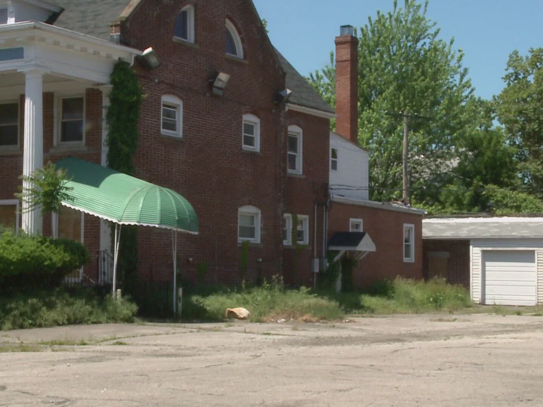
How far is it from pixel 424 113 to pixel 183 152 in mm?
34291

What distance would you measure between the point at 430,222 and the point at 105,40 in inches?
975

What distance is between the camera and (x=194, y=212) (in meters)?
22.0

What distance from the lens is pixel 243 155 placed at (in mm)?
28251

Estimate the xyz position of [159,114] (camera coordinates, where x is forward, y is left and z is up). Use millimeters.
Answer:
(24926, 3031, 2399)

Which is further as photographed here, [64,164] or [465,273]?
[465,273]

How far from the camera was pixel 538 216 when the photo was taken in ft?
136

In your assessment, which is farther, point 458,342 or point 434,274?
point 434,274

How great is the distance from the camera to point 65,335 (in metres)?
16.9

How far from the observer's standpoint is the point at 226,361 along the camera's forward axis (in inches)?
508

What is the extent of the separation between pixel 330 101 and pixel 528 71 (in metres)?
14.4

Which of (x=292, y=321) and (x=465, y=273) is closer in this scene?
(x=292, y=321)

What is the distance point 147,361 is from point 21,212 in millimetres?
9809

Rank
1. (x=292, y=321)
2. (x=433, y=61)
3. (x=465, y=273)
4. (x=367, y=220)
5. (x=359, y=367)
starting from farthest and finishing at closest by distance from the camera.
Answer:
(x=433, y=61) > (x=465, y=273) > (x=367, y=220) > (x=292, y=321) > (x=359, y=367)

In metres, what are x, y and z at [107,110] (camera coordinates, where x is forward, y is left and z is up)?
(23.71, 4.22, 2.39)

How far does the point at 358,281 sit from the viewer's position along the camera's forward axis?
35027mm

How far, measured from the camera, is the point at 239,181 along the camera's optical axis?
28.1 m

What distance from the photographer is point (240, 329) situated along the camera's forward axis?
63.0 feet

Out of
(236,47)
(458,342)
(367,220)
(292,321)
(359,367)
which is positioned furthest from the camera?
(367,220)

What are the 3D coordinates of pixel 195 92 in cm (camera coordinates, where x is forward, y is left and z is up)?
(2622, 216, 315)

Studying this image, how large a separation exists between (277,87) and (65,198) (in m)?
10.6

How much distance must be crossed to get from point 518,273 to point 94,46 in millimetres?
23020

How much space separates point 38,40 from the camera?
21.4 meters
